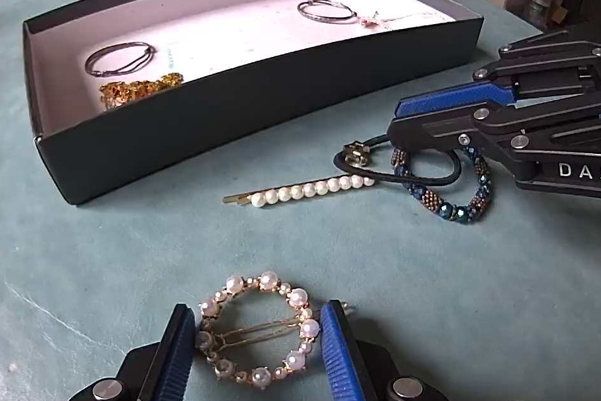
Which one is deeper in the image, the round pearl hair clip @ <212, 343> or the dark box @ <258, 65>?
the dark box

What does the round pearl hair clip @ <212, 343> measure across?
roughly 3.9cm

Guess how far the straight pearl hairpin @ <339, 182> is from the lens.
roughly 16.7cm

